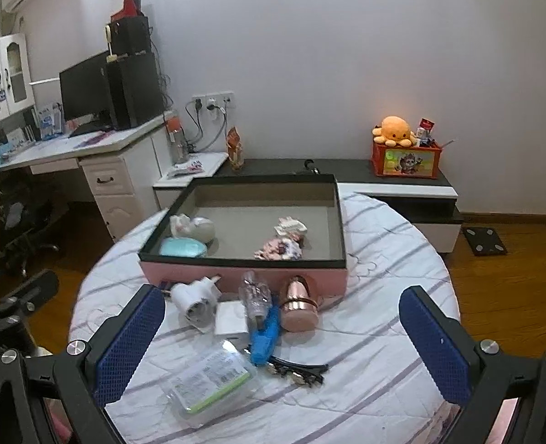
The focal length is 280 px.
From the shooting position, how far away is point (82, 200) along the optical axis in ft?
6.873

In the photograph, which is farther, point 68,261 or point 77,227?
point 77,227

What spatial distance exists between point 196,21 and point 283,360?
1.544 metres

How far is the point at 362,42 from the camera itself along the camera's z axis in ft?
3.622

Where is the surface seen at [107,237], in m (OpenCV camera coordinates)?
(-1.168, 0.122, 1.740)

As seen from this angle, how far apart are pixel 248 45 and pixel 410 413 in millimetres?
1491

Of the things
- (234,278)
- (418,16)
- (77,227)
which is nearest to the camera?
(234,278)

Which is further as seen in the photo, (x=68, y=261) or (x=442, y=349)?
(x=68, y=261)

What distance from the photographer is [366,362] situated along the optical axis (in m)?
0.258

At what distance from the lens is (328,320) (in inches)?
12.28

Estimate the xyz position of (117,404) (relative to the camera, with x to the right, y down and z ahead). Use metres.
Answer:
(-0.171, 0.201, 0.225)

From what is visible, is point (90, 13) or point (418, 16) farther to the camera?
point (90, 13)

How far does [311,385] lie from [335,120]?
4.389 ft

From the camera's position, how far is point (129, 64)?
3.503 feet

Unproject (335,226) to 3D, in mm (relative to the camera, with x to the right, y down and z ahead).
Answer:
(101, 7, 452)

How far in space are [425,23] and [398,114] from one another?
526 millimetres

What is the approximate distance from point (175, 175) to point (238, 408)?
4.287 ft

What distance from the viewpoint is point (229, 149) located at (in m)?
1.373

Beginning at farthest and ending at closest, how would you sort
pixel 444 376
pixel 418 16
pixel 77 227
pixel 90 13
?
pixel 77 227
pixel 90 13
pixel 418 16
pixel 444 376

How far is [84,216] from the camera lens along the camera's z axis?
202.0 centimetres

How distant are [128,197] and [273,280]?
1.117 m

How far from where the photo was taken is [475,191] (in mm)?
1394

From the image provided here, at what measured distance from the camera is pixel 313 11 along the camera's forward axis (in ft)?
3.481
